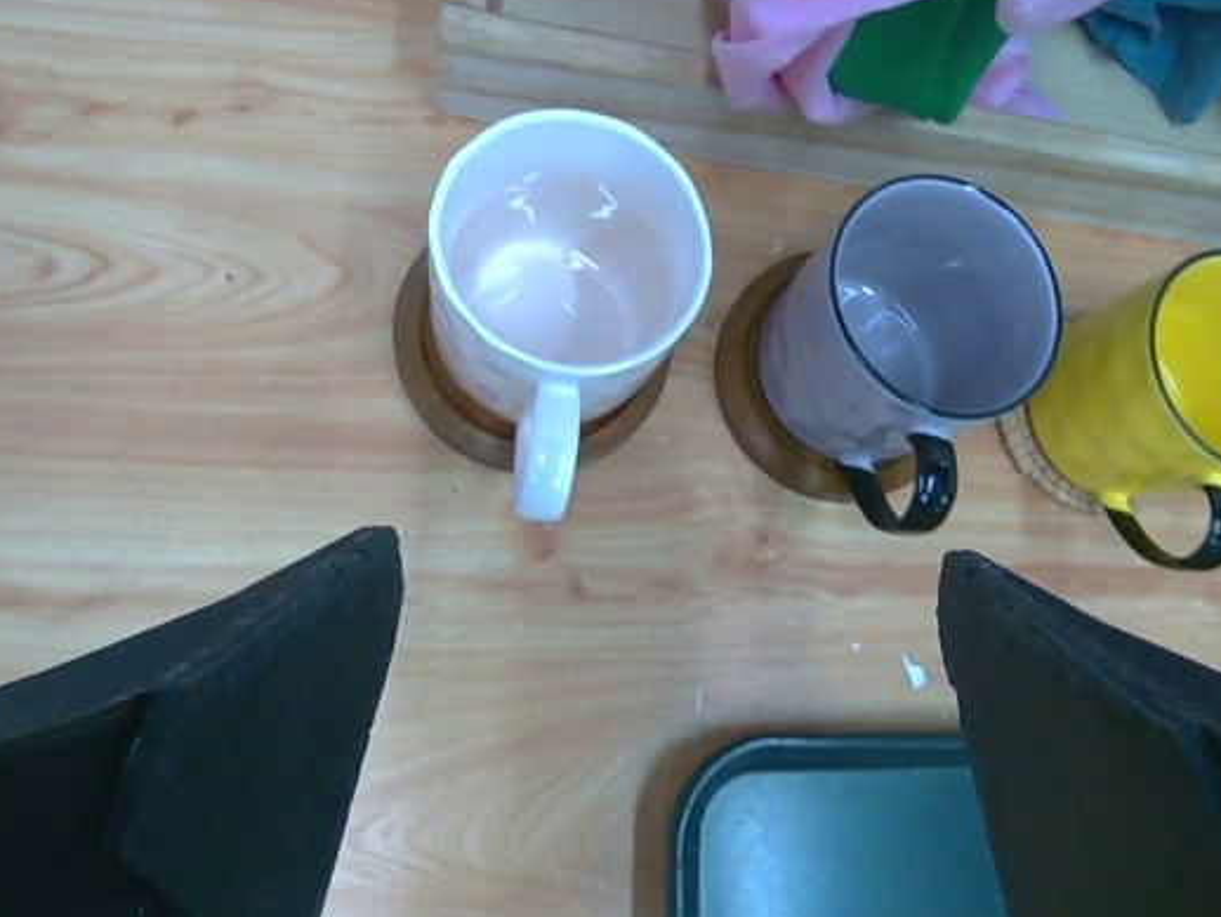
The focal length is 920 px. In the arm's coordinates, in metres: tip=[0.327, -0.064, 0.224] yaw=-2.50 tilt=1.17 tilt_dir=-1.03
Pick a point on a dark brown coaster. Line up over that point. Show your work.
Dark brown coaster: pixel (479, 434)
Spot straight below the gripper: (539, 644)
Error right in the picture ≈ -0.028 m
Error up in the picture ≈ 0.076 m
Picture right, in the arm's axes = (cos(yaw), sin(yaw)) = (cos(-2.50), sin(-2.50)) = (-0.801, -0.598)
Picture up, in the arm's axes = (-sin(yaw), cos(yaw)) = (0.598, -0.801)
Move = error right × picture right + error up × picture up = -0.028 × (-0.801, -0.598) + 0.076 × (0.598, -0.801) = (0.068, -0.044) m
New position = tip + move = (0.327, -0.064) + (0.068, -0.044) = (0.395, -0.108) m
Length of the move = √(0.068² + (-0.044)²) = 0.081 m
Lined up to begin with (within 0.02 m)? 0.081 ≥ 0.02, so no
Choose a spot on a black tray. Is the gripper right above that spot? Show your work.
Black tray: pixel (830, 854)
Spot straight below the gripper: (539, 644)
Error right in the picture ≈ 0.118 m
Error up in the picture ≈ -0.074 m
Picture right, in the arm's axes = (cos(yaw), sin(yaw)) = (cos(-2.50), sin(-2.50)) = (-0.801, -0.598)
Picture up, in the arm's axes = (-sin(yaw), cos(yaw)) = (0.598, -0.801)
Move = error right × picture right + error up × picture up = 0.118 × (-0.801, -0.598) + (-0.074) × (0.598, -0.801) = (-0.139, -0.011) m
New position = tip + move = (0.327, -0.064) + (-0.139, -0.011) = (0.188, -0.075) m
Length of the move = √((-0.139)² + (-0.011)²) = 0.139 m
Lined up (within 0.02 m)? 0.139 ≥ 0.02, so no
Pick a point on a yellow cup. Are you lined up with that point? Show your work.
Yellow cup: pixel (1208, 378)
Spot straight below the gripper: (539, 644)
Error right in the picture ≈ 0.273 m
Error up in the picture ≈ 0.120 m
Picture right, in the arm's axes = (cos(yaw), sin(yaw)) = (cos(-2.50), sin(-2.50)) = (-0.801, -0.598)
Picture up, in the arm's axes = (-sin(yaw), cos(yaw)) = (0.598, -0.801)
Move = error right × picture right + error up × picture up = 0.273 × (-0.801, -0.598) + 0.120 × (0.598, -0.801) = (-0.147, -0.259) m
New position = tip + move = (0.327, -0.064) + (-0.147, -0.259) = (0.180, -0.323) m
Length of the move = √((-0.147)² + (-0.259)²) = 0.298 m
Lined up (within 0.02 m)? 0.298 ≥ 0.02, so no
